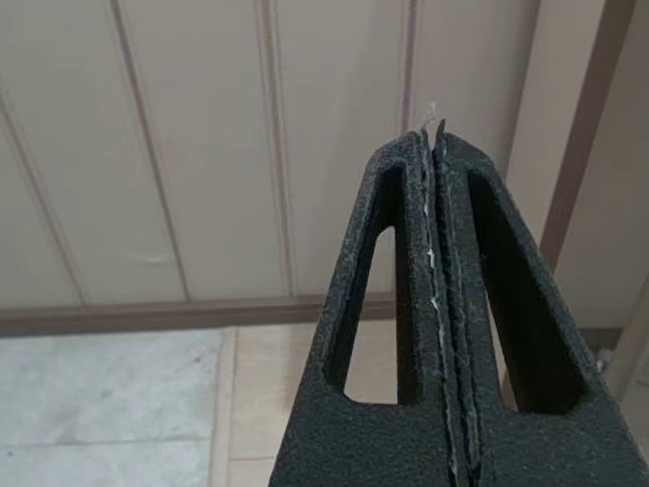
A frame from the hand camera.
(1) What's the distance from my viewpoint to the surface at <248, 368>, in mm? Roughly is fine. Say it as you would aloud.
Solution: Nine hundred thirty-nine millimetres.
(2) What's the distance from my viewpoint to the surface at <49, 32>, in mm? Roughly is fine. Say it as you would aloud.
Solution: Six hundred seventy-one millimetres.
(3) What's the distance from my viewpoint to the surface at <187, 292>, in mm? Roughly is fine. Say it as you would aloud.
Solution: Nine hundred fifty-one millimetres.
